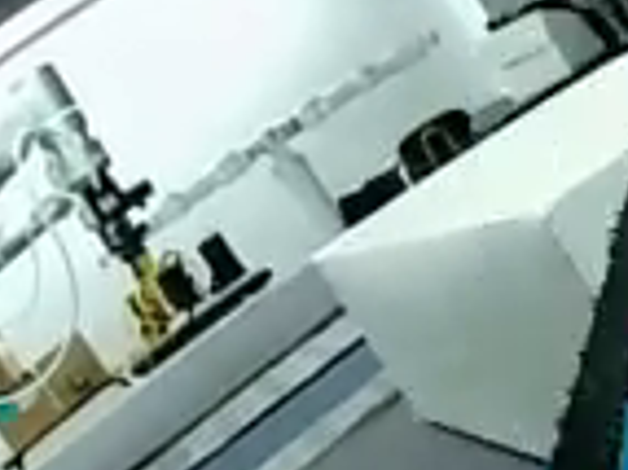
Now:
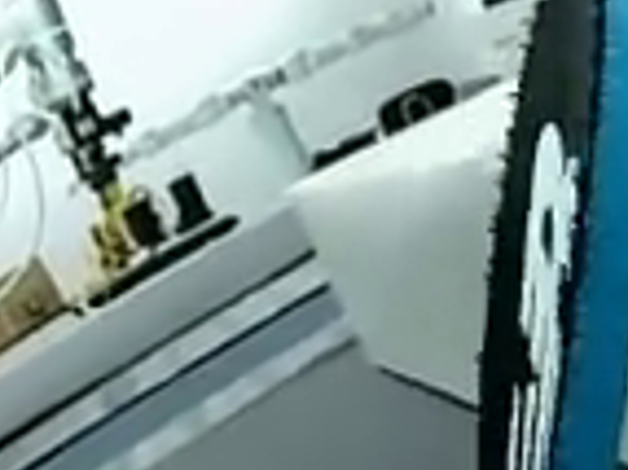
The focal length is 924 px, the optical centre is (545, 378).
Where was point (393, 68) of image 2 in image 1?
[407, 102]
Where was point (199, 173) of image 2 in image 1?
[227, 231]
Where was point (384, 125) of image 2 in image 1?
[406, 161]
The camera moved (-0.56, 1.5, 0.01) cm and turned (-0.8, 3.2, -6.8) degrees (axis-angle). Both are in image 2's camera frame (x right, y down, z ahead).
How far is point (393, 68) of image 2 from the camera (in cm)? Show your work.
Same point in image 1: (407, 102)
Lens distortion: too large to triangulate
Depth ~ 429.5 cm
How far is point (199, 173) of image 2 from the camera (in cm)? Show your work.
Same point in image 1: (227, 231)
Lens distortion: too large to triangulate
Depth ~ 389.1 cm
